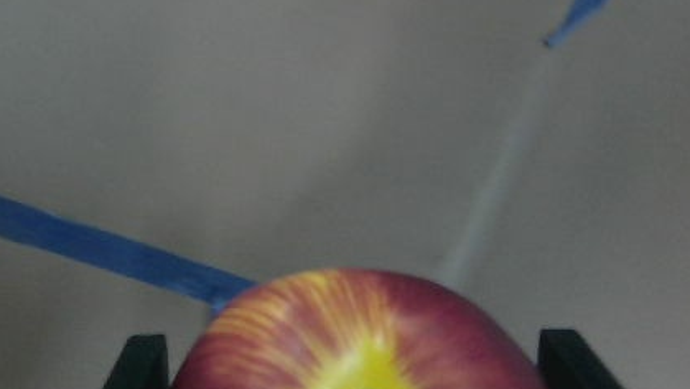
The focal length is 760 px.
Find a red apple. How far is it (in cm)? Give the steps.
Position in the image: (345, 373)
Edge pixels: (178, 374), (537, 374)
Size in the image = 537 - 178 = 359 px
Actual size ≈ 6.5 cm
Distance = focal length × actual size / size in the image = 760 × 6.5 / 359 = 13.8 cm
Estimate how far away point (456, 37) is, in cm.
21.9
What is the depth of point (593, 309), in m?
0.237
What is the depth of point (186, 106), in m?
0.204
